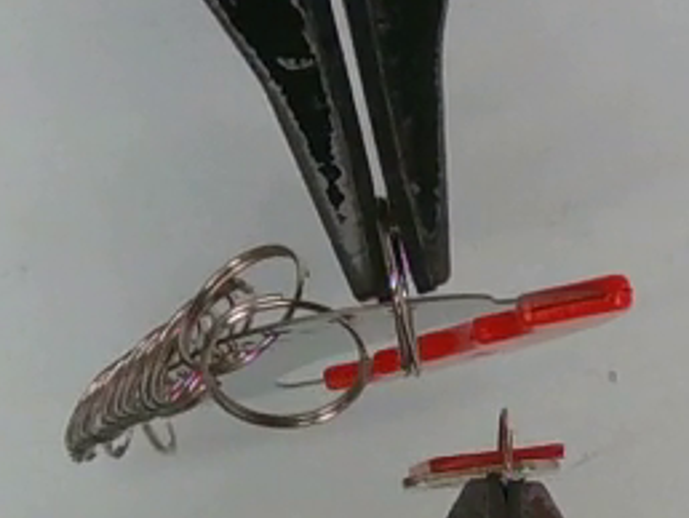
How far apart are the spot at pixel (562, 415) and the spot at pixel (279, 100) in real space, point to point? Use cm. 29.6 centimeters
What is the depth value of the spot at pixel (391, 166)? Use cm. 12.4 centimeters
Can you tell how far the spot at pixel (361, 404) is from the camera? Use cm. 38.0 centimeters
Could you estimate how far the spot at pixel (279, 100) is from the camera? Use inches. 4.7 inches
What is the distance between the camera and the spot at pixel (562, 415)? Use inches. 15.4 inches
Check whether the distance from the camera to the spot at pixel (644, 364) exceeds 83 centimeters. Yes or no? no
